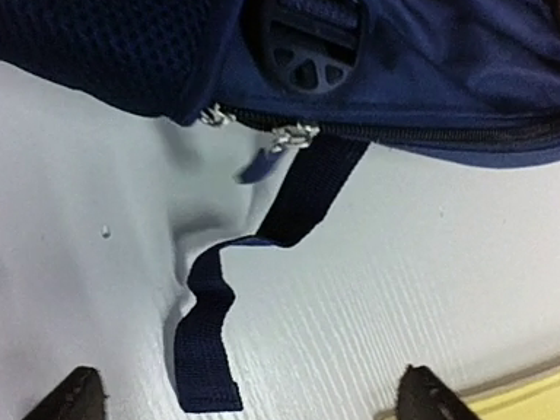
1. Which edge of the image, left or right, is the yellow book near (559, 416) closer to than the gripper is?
right
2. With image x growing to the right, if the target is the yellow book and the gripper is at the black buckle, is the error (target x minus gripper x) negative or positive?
positive
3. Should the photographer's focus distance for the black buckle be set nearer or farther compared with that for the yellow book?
nearer
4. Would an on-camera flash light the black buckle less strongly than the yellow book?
no
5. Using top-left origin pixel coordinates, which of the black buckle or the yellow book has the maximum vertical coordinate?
the yellow book
